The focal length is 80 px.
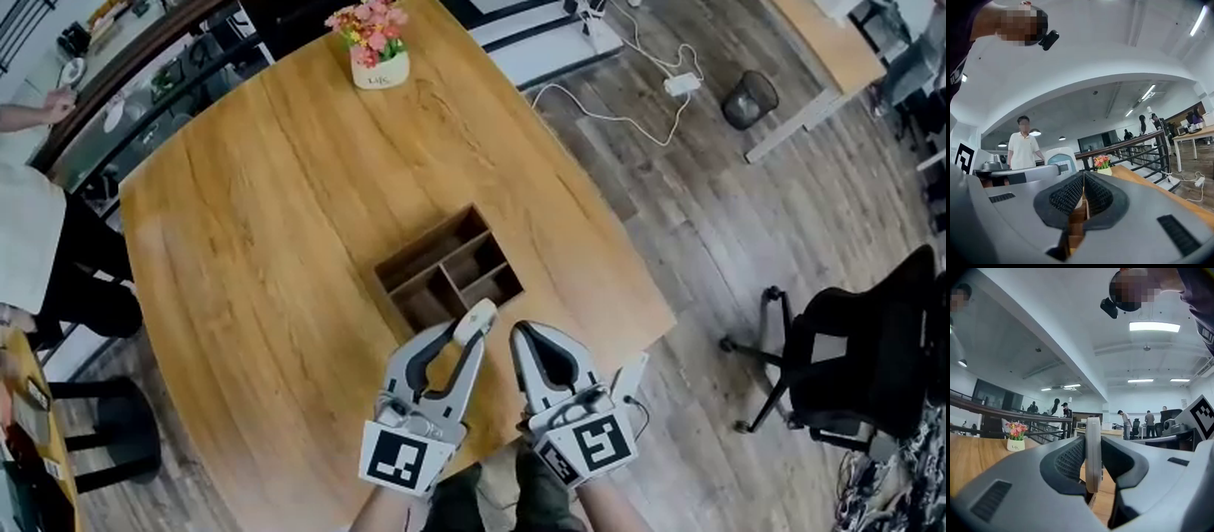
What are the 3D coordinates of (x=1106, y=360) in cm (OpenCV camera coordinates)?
(91.4, -159.2, 277.1)

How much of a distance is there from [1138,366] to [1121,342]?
1.35 meters

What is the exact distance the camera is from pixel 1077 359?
1656 mm

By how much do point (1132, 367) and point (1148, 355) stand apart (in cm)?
86.1

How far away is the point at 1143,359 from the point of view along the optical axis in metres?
2.21

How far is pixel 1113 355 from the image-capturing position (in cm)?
246.4

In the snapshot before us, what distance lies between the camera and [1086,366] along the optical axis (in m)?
1.97

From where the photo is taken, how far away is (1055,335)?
1.06 metres

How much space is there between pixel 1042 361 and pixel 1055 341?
2473mm

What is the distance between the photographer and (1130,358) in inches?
92.93

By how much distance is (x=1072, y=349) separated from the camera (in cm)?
147.1

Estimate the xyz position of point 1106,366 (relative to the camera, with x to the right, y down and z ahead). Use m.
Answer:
(1.012, -1.453, 3.102)

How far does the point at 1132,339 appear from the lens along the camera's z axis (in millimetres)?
1718

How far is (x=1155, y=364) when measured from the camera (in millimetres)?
2173

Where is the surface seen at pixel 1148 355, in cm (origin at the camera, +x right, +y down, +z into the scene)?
(236.4, -165.2, 196.9)
